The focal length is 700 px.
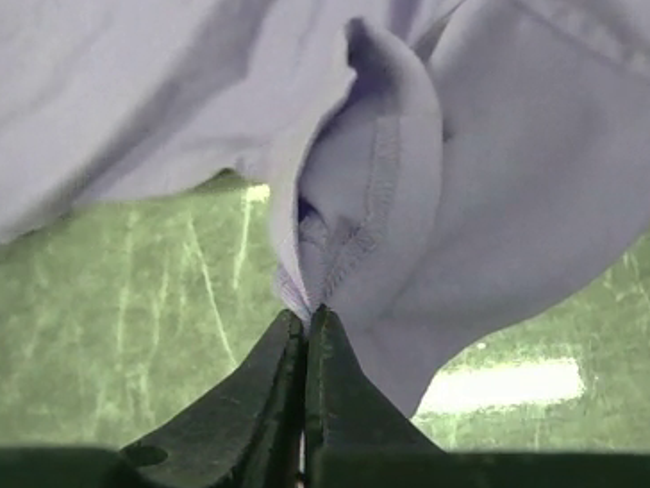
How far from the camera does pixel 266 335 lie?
13.0cm

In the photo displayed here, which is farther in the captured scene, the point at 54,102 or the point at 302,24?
the point at 54,102

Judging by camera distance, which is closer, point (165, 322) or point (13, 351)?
point (165, 322)

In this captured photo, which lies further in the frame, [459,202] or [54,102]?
[54,102]

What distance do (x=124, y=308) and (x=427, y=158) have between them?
26.7cm

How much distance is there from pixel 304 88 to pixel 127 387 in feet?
0.686

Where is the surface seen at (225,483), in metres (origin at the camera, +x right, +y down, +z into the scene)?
(-0.009, 0.021, 0.063)

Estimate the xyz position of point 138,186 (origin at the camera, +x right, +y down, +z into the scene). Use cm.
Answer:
(-10.5, -3.2, 39.5)

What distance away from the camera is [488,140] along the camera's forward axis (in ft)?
0.708

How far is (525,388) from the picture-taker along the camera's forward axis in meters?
0.296

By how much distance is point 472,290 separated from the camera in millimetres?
205

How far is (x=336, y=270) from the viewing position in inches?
6.50

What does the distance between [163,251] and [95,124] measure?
0.268ft

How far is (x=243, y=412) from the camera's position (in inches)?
3.61

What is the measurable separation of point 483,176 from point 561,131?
0.035 meters

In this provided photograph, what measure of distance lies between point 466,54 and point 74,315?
1.013ft

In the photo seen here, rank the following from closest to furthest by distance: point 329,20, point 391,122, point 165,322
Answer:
point 391,122 → point 329,20 → point 165,322

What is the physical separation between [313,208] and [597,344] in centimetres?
16.2

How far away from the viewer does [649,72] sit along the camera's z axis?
0.224 meters

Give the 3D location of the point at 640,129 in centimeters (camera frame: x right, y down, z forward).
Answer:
(10.1, -3.7, 22.3)

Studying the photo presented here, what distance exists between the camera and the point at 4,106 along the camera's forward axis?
0.448 metres

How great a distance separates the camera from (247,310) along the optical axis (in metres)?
0.368

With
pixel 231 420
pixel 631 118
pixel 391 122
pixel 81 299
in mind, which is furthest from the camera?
pixel 81 299
